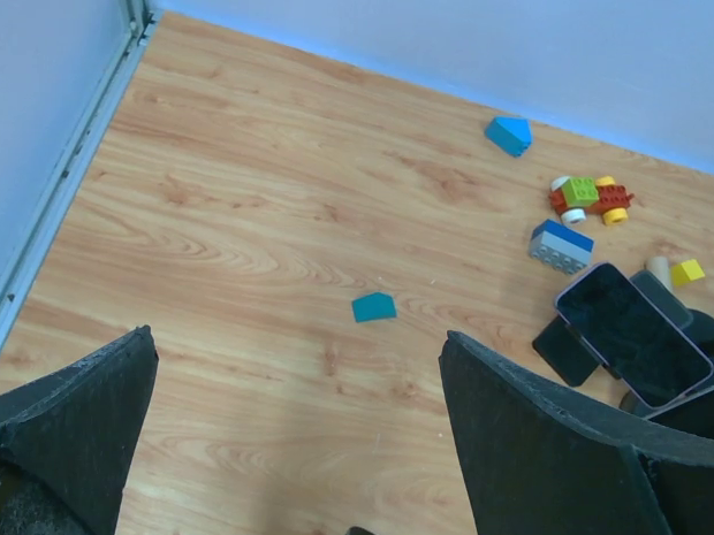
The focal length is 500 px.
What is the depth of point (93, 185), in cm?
56.9
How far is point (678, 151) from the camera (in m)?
0.710
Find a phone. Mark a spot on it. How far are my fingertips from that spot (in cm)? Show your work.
Where the fingertips would meet: pixel (298, 339), depth ≈ 14.9 cm
Phone: pixel (637, 342), depth ≈ 49.3 cm
Ahead = object depth − fingertip depth = 49.3 − 14.9 = 34.4 cm
Right of the fingertips ≈ 33.5 cm
Down from the fingertips ≈ 4.4 cm
Straight-line distance = √(ahead² + right² + down²) = √(34.4² + 33.5² + 4.4²) = 48.2 cm
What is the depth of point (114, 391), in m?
0.115
